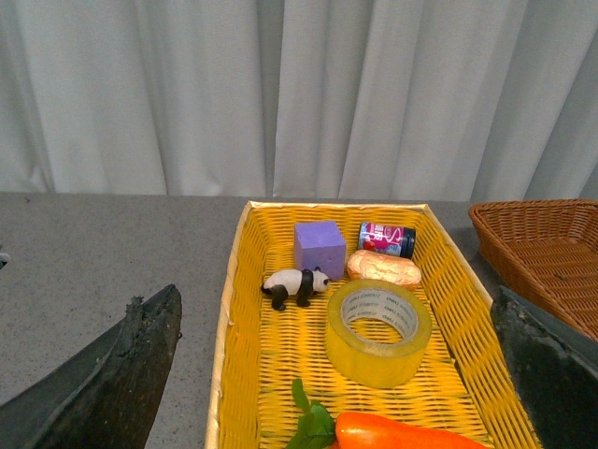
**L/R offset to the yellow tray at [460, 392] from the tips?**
Should be 156 mm to the right.

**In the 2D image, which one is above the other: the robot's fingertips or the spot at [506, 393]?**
In the 2D image, the robot's fingertips are above the spot at [506, 393].

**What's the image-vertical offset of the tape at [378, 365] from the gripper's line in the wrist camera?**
Moving 225 mm down aligns it.

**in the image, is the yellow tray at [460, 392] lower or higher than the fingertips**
The yellow tray at [460, 392] is lower in the image.

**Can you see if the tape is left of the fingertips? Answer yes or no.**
No

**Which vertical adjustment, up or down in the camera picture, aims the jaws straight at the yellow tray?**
Head down to aim at the yellow tray.

